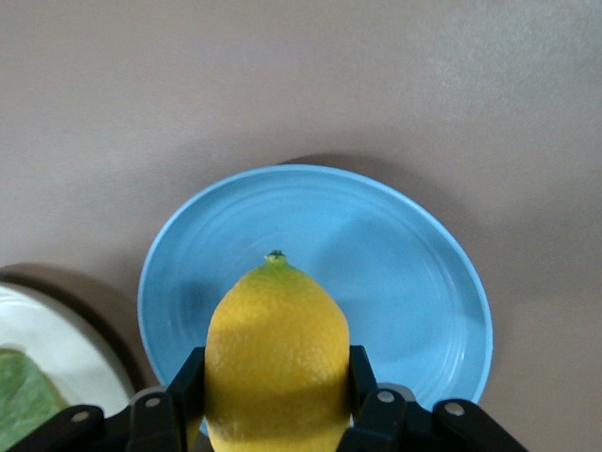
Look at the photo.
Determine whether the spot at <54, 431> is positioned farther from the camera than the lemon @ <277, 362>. no
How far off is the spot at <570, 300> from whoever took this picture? 197 millimetres
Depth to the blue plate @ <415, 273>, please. 199 millimetres
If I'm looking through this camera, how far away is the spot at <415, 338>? 210 millimetres
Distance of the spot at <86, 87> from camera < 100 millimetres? no
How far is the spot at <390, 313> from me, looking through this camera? 211 millimetres
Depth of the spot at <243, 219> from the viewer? 211 millimetres
